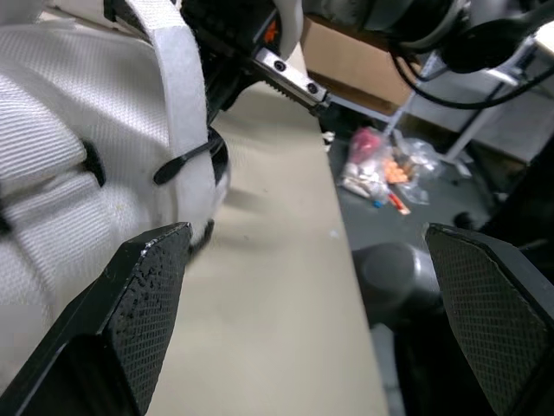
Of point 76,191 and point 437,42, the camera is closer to point 76,191.
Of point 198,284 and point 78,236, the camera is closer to point 78,236.
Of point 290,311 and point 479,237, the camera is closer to point 479,237.
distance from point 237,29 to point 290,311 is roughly 132 mm
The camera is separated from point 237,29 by 154 mm.
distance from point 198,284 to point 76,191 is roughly 73 mm
